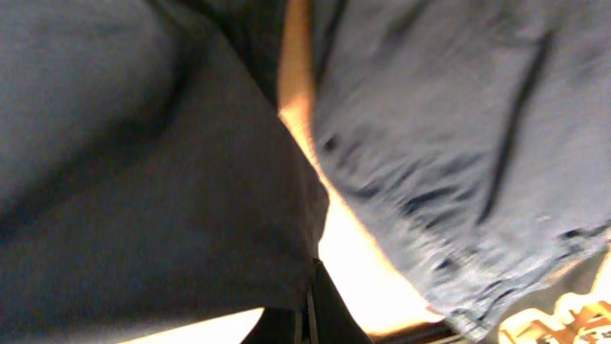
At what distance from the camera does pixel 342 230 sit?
25.8 cm

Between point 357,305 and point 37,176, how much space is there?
279mm

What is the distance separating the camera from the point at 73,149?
16.9 centimetres

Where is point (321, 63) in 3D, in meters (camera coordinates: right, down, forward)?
(0.011, -0.063, 0.181)

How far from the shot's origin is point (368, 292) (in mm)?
304

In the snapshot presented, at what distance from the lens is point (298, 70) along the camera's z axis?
187mm

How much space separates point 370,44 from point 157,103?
121 millimetres

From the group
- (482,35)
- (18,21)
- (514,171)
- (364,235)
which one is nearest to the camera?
(18,21)

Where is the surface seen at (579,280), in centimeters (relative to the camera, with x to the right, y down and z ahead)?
(30.0, 11.9, 33.2)

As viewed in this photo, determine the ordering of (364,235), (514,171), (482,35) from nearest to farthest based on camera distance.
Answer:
(482,35) → (514,171) → (364,235)

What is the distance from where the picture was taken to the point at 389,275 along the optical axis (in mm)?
296

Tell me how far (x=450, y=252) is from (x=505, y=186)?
7.1cm

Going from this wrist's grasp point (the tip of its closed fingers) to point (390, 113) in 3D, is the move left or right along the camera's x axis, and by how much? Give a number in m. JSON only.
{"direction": "right", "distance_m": 0.057}

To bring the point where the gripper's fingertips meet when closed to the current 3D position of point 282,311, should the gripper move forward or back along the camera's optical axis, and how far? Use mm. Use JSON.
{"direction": "back", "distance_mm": 30}

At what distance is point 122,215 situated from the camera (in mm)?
161

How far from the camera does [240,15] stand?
0.160 metres

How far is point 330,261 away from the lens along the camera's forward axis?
0.897 ft

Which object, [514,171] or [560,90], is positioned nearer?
[560,90]

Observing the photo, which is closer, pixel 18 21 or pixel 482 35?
pixel 18 21

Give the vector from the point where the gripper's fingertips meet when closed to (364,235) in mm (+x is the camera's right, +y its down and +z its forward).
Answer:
(53, 21, 169)

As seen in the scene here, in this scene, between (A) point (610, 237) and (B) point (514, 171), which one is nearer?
(B) point (514, 171)

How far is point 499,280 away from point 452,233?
86 mm

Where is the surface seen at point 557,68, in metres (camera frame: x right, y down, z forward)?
(0.139, -0.056, 0.168)

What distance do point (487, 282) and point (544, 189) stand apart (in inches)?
4.10

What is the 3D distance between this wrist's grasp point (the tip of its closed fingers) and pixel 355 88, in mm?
127

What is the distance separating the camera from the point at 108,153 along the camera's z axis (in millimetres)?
168
